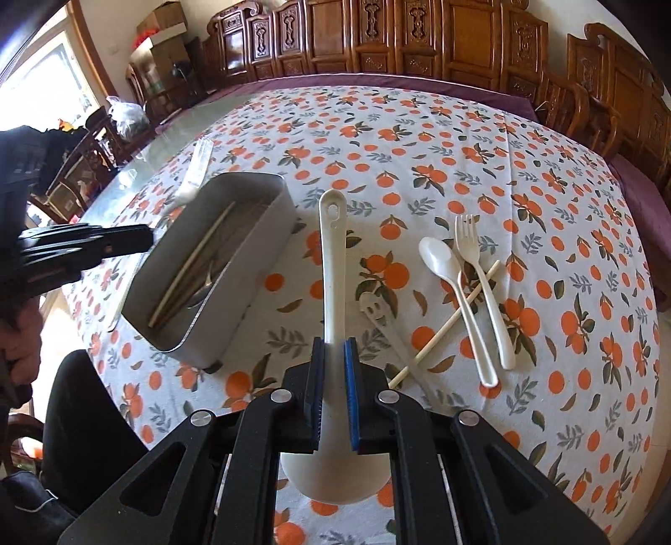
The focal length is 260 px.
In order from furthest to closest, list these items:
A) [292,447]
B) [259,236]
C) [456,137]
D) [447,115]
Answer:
[447,115]
[456,137]
[259,236]
[292,447]

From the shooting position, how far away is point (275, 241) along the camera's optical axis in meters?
0.251

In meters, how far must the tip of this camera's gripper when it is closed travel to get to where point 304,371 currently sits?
0.035

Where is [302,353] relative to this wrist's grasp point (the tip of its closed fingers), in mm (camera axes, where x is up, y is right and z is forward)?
(-22, -28, 79)

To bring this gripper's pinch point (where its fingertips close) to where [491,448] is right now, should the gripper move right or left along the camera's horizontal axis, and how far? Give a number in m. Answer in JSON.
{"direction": "right", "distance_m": 0.043}

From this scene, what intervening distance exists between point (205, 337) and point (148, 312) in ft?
0.385

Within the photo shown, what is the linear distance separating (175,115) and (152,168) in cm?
113.9

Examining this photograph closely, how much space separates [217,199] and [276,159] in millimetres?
129

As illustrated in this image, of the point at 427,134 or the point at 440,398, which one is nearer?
the point at 440,398

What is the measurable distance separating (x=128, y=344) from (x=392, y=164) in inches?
16.44

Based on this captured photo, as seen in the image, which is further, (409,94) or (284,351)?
(409,94)

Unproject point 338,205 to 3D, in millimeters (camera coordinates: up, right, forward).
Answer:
(43, 3, 137)

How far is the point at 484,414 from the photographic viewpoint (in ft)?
0.513

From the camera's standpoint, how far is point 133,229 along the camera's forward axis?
14.4 cm

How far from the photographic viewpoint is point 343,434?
0.096 m

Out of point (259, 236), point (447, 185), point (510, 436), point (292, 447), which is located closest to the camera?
point (292, 447)

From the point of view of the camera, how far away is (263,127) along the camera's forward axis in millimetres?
456

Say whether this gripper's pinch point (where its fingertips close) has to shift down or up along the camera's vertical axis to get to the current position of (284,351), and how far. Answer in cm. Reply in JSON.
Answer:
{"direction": "down", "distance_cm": 2.1}

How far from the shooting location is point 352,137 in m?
0.370

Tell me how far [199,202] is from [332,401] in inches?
11.02

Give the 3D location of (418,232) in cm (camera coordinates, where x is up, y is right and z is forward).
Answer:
(5.2, 8.7, 25.2)

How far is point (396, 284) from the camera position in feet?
0.743

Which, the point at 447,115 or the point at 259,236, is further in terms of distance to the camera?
the point at 447,115

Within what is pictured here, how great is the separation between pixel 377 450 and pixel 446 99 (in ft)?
2.101

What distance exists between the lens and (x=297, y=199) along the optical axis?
0.307 meters

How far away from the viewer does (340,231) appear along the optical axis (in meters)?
0.136

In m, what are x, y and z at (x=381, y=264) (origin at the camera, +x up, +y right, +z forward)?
(0.017, 0.045, 0.239)
